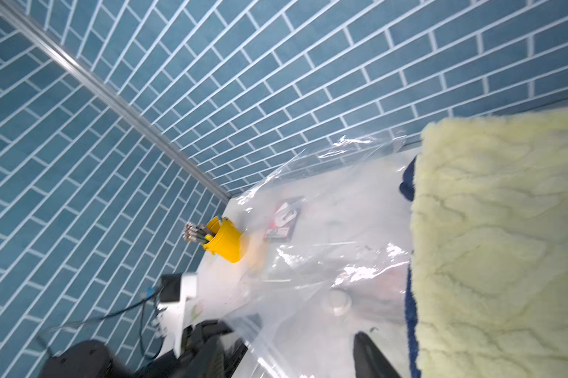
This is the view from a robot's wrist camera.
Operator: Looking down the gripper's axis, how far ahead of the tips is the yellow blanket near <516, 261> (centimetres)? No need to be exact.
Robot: It's 10 cm.
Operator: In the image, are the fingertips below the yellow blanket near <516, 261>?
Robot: Yes.
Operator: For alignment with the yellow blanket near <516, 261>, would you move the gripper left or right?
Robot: Right, no doubt.
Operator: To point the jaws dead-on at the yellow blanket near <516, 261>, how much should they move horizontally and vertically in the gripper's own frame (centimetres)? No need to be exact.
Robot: Move the gripper 20 cm right and 5 cm down.
